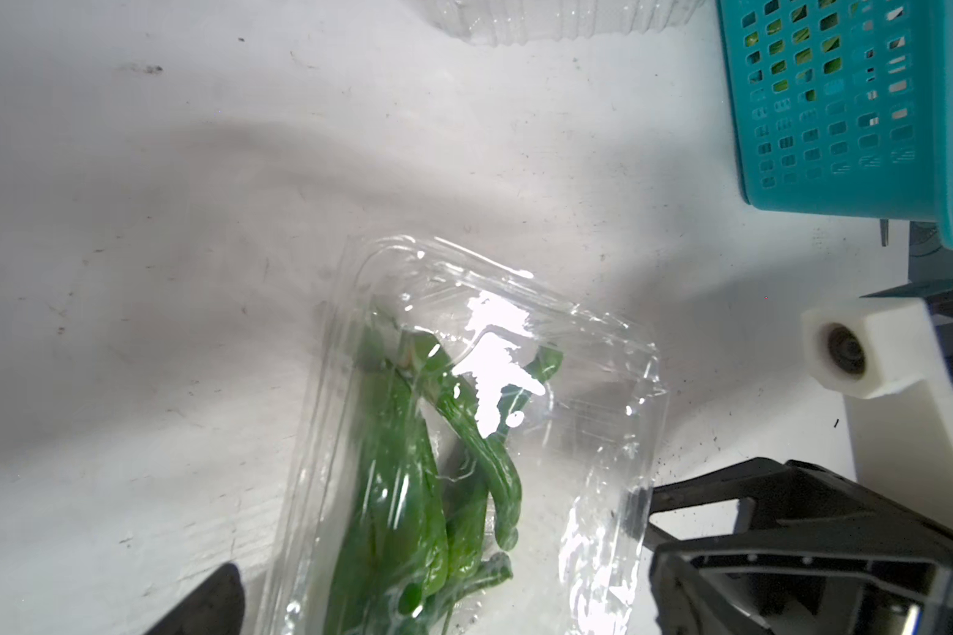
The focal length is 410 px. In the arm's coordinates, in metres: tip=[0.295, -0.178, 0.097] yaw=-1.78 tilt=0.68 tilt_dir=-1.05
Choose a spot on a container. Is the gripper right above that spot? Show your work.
Container: at (360, 486)
Spot straight below the gripper: (346, 484)
Offset right in the image ~ 0.004 m
Offset up in the image ~ 0.000 m
Image right, in the arm's axes = (cos(yaw), sin(yaw)) = (cos(-1.78), sin(-1.78)) = (-0.208, -0.978)
Image up, in the arm's axes = (-sin(yaw), cos(yaw)) = (0.978, -0.208)
Move = offset right * image right + offset up * image up = 0.004 * (-0.208, -0.978) + 0.000 * (0.978, -0.208) = (-0.001, -0.004) m
Goal = tip + move = (0.295, -0.178) + (-0.001, -0.004) = (0.294, -0.182) m
Length of the move = sqrt((-0.001)**2 + (-0.004)**2) = 0.004 m
Lined up (within 0.02 m)? 0.004 < 0.02, so yes
